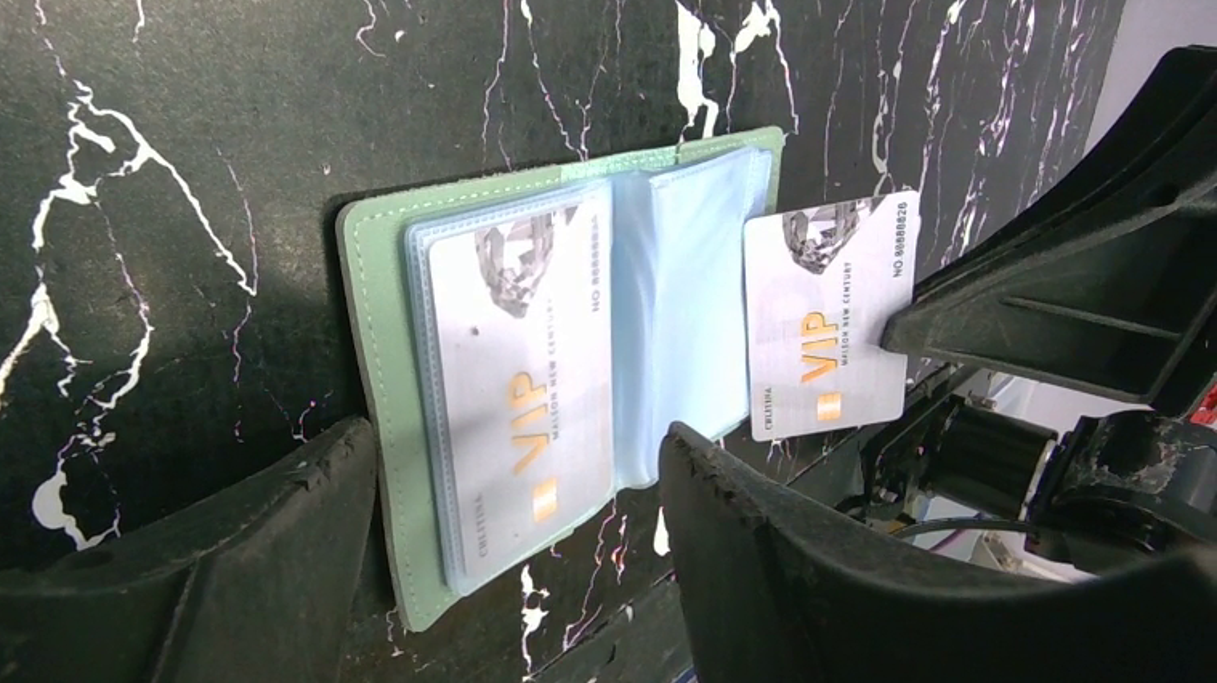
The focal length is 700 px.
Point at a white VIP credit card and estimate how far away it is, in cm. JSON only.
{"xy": [828, 254], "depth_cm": 21.6}
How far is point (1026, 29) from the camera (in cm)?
37.4
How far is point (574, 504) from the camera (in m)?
0.19
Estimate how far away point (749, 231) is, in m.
0.21
